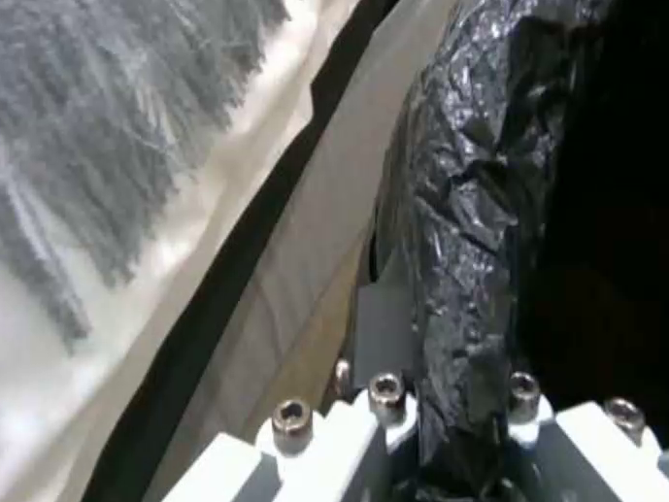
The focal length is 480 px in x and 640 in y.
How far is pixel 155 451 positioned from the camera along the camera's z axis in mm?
395

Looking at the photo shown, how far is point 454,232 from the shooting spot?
97 millimetres

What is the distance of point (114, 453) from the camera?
13.77 inches

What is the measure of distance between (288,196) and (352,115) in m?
0.177

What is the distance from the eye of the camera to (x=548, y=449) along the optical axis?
0.278ft

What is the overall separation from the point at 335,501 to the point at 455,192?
0.174ft

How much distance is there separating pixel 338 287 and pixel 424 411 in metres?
0.634

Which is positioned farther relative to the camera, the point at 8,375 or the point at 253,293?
the point at 253,293

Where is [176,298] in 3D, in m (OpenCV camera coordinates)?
(-0.108, 0.025, 0.340)

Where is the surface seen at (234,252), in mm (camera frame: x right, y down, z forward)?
(-94, 2, 467)

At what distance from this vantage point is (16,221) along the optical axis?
22.9 cm

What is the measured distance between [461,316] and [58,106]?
8.83 inches

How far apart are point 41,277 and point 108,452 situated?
14.2 centimetres

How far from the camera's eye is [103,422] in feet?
0.983

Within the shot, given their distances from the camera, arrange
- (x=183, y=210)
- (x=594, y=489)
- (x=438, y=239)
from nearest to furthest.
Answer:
1. (x=594, y=489)
2. (x=438, y=239)
3. (x=183, y=210)

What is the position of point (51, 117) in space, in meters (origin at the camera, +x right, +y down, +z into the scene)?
(-0.133, -0.047, 0.239)

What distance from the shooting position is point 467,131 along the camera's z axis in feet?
0.333

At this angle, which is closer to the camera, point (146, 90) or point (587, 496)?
point (587, 496)

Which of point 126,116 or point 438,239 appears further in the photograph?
point 126,116

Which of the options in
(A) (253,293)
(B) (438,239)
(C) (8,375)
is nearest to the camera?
(B) (438,239)

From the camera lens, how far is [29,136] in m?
0.231

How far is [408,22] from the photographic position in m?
0.800
